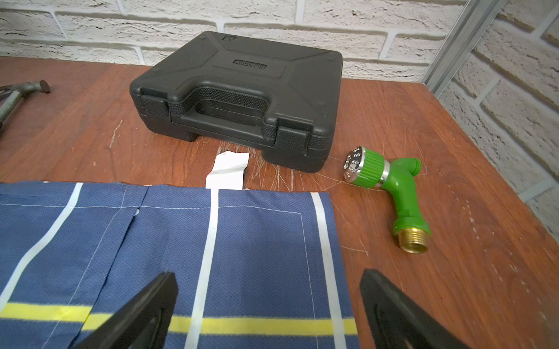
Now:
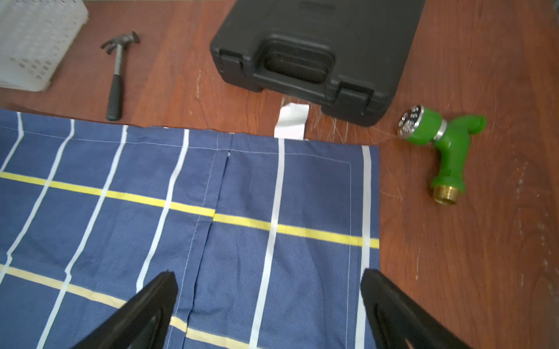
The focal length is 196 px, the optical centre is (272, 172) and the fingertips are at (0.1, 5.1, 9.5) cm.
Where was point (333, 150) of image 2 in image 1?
[278, 199]
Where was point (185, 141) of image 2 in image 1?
[71, 199]
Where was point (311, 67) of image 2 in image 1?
[247, 114]
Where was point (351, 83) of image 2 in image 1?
[288, 119]
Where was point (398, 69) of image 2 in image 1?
[332, 109]
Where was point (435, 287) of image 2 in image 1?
out of view
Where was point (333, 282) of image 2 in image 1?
out of view
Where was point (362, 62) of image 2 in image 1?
[298, 103]
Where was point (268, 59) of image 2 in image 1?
[202, 106]
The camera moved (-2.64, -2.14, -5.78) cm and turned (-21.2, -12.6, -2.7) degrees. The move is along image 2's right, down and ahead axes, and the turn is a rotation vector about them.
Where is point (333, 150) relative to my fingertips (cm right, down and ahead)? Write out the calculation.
In image 1: (278, 199)
Lens distortion: small, but non-square pixels can throw off triangulation
Estimated depth: about 25.7 cm
Right of the camera: about 8.1 cm
Down from the camera: about -2.7 cm
From the fingertips = (right, down, depth) - fingertips = (8.1, -2.7, 25.7) - (0.1, 5.1, 9.5) = (8.0, -7.8, 16.2) cm
Between the fingers? no
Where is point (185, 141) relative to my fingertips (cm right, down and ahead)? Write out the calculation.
In image 1: (71, 199)
Lens distortion: small
Without the rotation = (71, 199) rotated by (21.2, 12.6, 2.7) degrees = (141, 119)
Disparity in x = 141 - 185 = -44 px
Pixels from centre = 141 - 272 = -131 px
Depth = (focal length * move right - pixels from centre * move ahead) / disparity = (196 * (-2.64) - (-131) * (-5.78)) / (-44) = (-517.44 - 757.18) / (-44) = -1274.62 / (-44) = 29.0 cm
Right of the camera: about -12.8 cm
Down from the camera: about -4.2 cm
From the fingertips = (right, down, depth) - fingertips = (-12.8, -4.2, 29.0) - (0.1, 5.1, 9.5) = (-12.9, -9.3, 19.5) cm
Between the fingers? no
